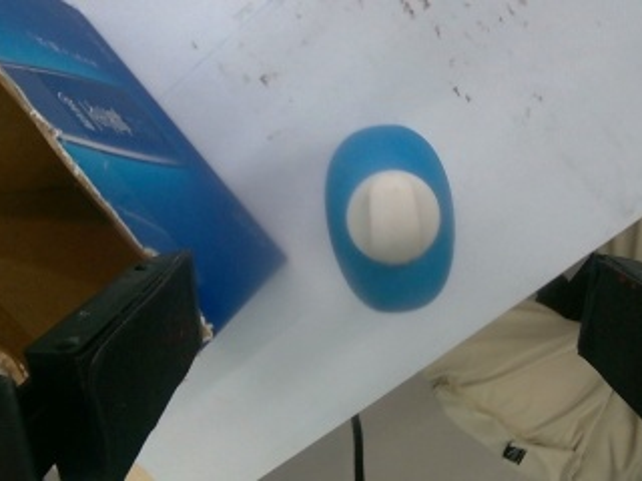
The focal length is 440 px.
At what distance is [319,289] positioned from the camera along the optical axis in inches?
14.00

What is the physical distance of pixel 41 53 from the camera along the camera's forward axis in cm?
22.1

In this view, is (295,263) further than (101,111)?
Yes

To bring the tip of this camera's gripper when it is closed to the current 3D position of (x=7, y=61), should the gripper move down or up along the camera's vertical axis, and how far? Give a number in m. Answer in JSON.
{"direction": "up", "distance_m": 0.083}

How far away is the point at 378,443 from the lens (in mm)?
1117

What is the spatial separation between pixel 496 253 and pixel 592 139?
112mm

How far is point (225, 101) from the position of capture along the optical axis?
0.337 metres

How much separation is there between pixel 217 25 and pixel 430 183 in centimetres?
25.3

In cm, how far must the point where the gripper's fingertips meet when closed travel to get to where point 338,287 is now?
24.3

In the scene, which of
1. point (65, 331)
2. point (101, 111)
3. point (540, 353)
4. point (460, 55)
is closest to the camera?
point (65, 331)

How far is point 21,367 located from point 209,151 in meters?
0.193

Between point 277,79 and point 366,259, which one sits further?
point 277,79

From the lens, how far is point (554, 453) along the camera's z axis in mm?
451

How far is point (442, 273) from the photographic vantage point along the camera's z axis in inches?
7.40

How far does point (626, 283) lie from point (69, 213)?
34.3 cm

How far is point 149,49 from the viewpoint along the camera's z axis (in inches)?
13.25

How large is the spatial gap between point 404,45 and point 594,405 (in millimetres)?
412

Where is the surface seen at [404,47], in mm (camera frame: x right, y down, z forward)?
(62, -144, 320)

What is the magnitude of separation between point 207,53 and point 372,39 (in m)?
0.124

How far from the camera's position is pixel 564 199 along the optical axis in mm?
327

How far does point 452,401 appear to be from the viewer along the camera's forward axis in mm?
490

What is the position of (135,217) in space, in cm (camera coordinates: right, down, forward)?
(-8.3, -1.0, 19.9)

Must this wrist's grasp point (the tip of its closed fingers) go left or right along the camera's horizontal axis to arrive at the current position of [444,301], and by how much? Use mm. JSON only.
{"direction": "right", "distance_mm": 84}

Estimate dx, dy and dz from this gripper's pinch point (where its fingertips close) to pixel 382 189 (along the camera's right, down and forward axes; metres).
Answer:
(0.004, -0.025, 0.031)

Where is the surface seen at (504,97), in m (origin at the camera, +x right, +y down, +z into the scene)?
(0.138, -0.108, 0.319)

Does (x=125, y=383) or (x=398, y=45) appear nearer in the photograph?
(x=125, y=383)

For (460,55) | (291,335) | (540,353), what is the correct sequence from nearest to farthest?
(460,55) < (291,335) < (540,353)
